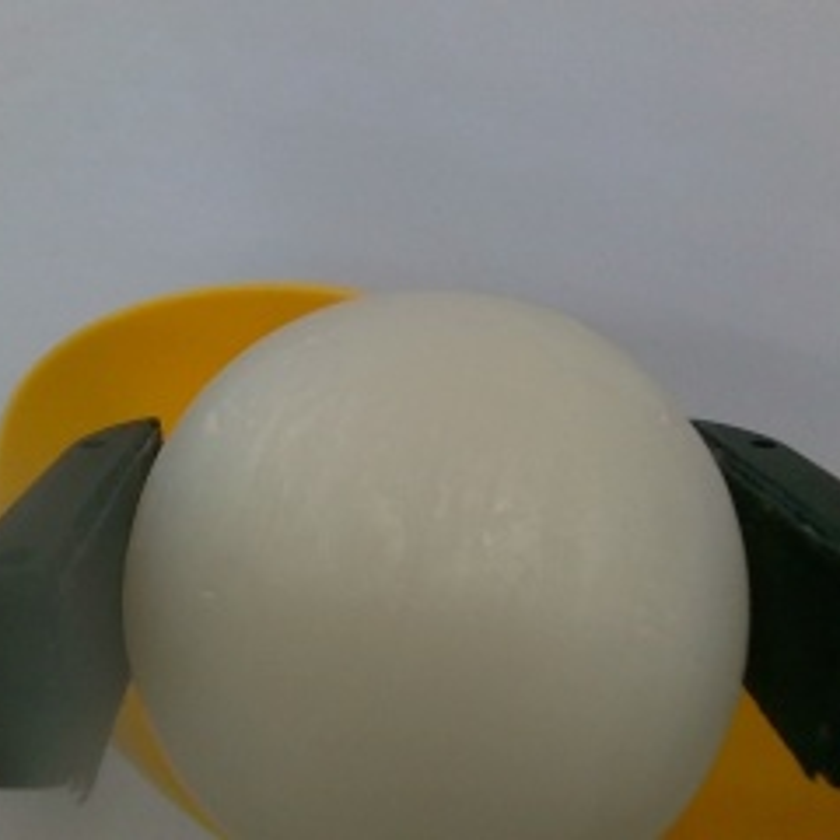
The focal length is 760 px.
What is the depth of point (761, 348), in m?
0.164
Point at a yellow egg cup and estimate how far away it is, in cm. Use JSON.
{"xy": [127, 369], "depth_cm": 12.0}
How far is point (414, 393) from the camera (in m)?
0.071
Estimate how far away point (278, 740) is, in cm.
6.5
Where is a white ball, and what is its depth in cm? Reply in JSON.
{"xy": [439, 621], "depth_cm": 6.4}
